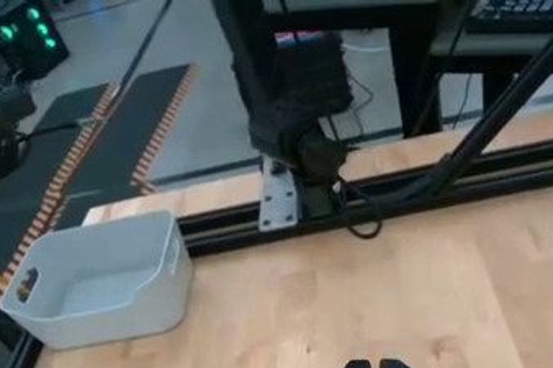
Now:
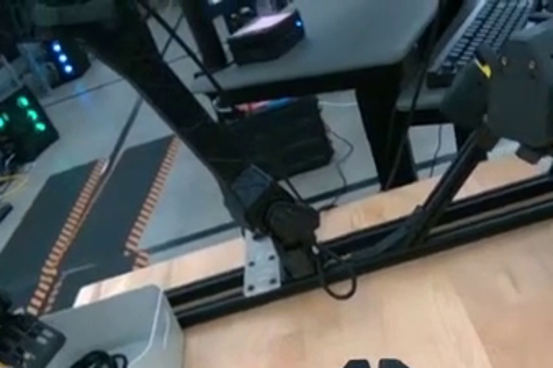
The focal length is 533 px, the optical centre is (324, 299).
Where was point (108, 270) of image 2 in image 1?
[115, 196]
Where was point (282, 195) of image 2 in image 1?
[314, 126]
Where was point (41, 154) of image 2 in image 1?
[50, 72]
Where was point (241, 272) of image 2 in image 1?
[257, 206]
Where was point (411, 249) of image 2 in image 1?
[435, 198]
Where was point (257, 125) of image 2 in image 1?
[277, 61]
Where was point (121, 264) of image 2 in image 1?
[128, 192]
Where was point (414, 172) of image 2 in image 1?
[440, 123]
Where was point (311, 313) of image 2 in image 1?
[326, 253]
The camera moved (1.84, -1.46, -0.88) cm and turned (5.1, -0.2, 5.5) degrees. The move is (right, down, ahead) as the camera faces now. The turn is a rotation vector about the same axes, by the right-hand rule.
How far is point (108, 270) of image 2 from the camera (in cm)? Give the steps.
Same point in image 1: (115, 196)
Lens distortion: small
With the camera's turn undone = (115, 196) rotated by (-5.1, 0.2, -5.5) degrees = (113, 265)
Parallax in x = 113 - 108 = 5 px, too small to triangulate
Depth by eye ~ 257.8 cm
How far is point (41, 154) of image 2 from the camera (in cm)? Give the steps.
Same point in image 1: (50, 72)
Lens distortion: small
With the camera's turn undone = (50, 72) rotated by (-5.1, 0.2, -5.5) degrees = (43, 152)
Parallax in x = 43 - 41 = 2 px, too small to triangulate
Depth by eye ~ 424.9 cm
